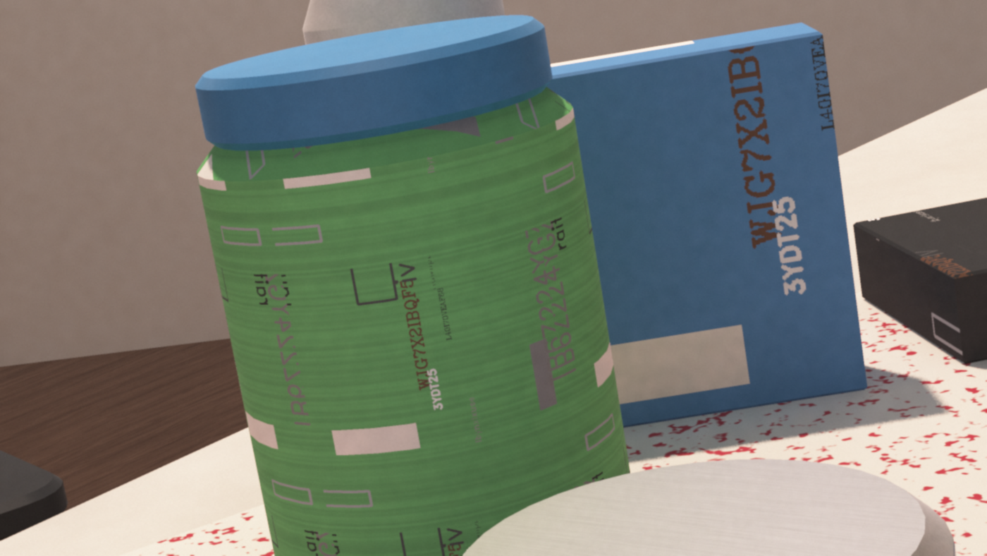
Q1. Is the gap between the camera and the box at 718,222 smaller than 100 centimetres? (Y/N)
A1. Y

Q2. Who's farther from the camera here, the surface at 151,212 or the jar at 408,285?
A2. the surface at 151,212

Q3. Camera-to-surface at 810,99 range?
A3. roughly 46.2 centimetres

Q4. Which of these is closer to the viewer: the surface at 617,490 or the surface at 774,75?
A4. the surface at 617,490

Q5. Please compute the straight-line distance between the jar at 408,285 and the box at 718,222.
A5. roughly 13.0 centimetres

Q6. How far does the surface at 862,314 lie from the point of view of this shot?
A6. roughly 55.1 centimetres

Q7. How far away does the surface at 410,538 sit from the point where this was shot?
A7. roughly 37.5 centimetres

Q8. Please tell me the depth of the surface at 484,404 as seen from the camera.
A8. roughly 37.0 centimetres

